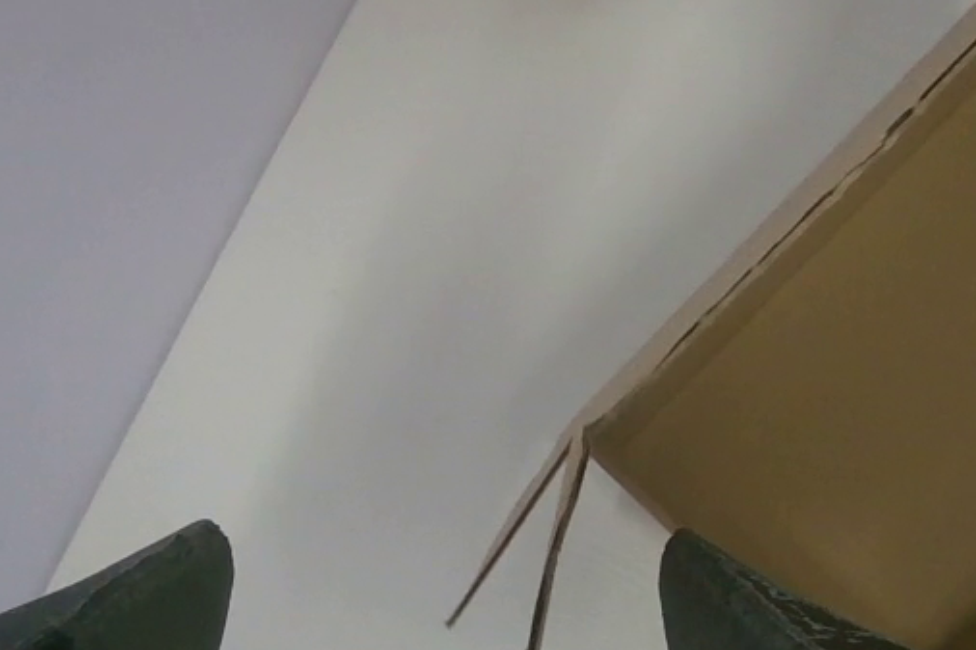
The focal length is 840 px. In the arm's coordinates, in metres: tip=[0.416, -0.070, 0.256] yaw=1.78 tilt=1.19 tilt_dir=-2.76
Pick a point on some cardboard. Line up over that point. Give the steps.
Cardboard: pixel (957, 404)
Spot straight below the gripper: (678, 625)
Offset right in the image ≈ 0.119 m
Offset up in the image ≈ 0.089 m
Image right, in the arm's axes = (cos(yaw), sin(yaw)) = (cos(1.78), sin(1.78)) = (-0.208, 0.978)
Image up, in the arm's axes = (-sin(yaw), cos(yaw)) = (-0.978, -0.208)
Move = offset right × image right + offset up × image up = 0.119 × (-0.208, 0.978) + 0.089 × (-0.978, -0.208) = (-0.112, 0.098) m
Target = tip + move = (0.416, -0.070) + (-0.112, 0.098) = (0.304, 0.028) m
Length of the move = √((-0.112)² + 0.098²) = 0.149 m
Already lined up (within 0.02 m)? 0.149 ≥ 0.02, so no
